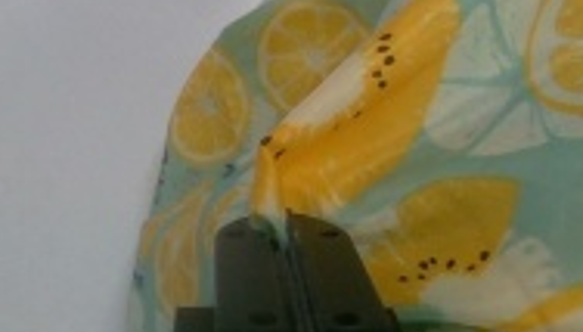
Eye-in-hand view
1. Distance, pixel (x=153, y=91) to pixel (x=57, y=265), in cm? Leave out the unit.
11.0
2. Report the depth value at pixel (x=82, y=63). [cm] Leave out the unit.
35.6
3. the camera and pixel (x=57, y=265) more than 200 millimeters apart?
yes
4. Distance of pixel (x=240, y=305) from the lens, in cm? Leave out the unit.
8.5
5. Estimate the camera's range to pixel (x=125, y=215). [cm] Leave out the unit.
33.4
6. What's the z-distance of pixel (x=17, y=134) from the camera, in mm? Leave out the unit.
328
